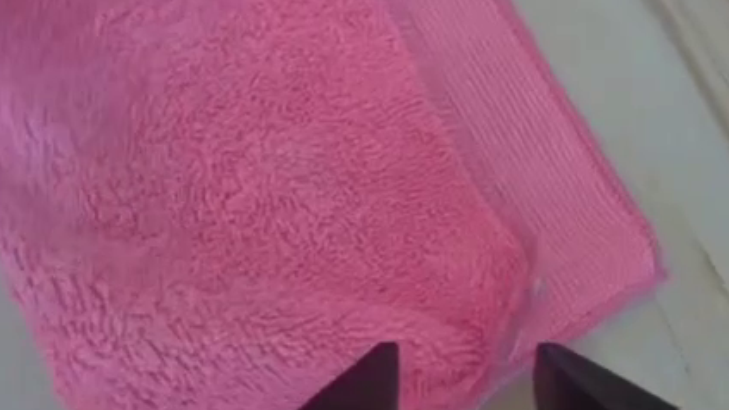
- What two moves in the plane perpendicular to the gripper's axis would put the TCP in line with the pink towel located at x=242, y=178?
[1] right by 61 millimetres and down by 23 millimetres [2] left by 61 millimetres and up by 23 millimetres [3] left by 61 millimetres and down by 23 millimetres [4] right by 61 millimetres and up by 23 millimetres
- [2]
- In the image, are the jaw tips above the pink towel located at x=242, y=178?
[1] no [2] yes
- [1]
